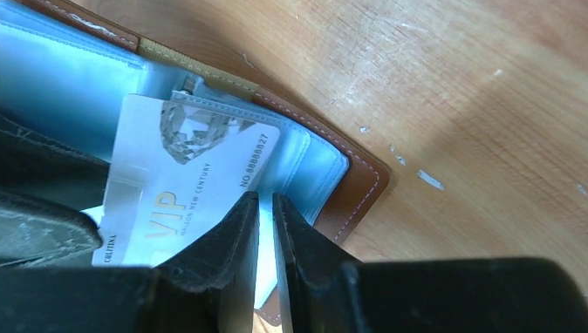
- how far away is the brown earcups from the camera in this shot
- not in this picture
- Estimate, in the real 3D scene, the distance from pixel (488, 118) to pixel (458, 241).
- 4.1 centimetres
- How far apart, point to point, are pixel (194, 114) and pixel (253, 71)?
- 3.2 centimetres
- Which of the card or pixel (478, 50) is the shorter distance from the camera?
- pixel (478, 50)
